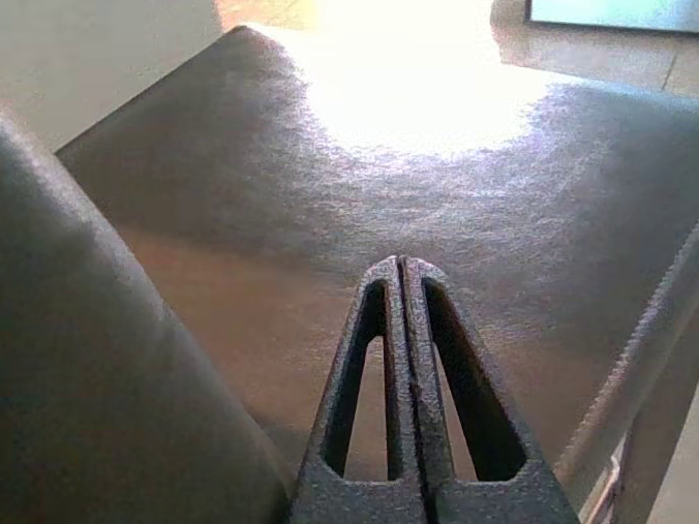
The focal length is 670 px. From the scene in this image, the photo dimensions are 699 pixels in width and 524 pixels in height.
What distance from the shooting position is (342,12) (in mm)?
2184

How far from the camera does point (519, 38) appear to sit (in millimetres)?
1854

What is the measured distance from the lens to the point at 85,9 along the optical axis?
2.342 feet

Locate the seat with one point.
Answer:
(457,173)

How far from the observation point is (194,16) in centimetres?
84.7

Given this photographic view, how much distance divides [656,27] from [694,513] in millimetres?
1337

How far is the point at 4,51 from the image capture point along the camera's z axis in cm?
64.8

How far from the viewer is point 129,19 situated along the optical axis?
0.77 m

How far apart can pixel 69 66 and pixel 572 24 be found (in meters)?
1.50

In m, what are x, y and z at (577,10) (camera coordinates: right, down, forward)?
(0.600, -0.656, 1.791)

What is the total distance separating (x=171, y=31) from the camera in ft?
2.69

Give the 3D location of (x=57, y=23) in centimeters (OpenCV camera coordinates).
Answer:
(-29.5, -24.1, 68.8)

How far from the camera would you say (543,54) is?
1.78m
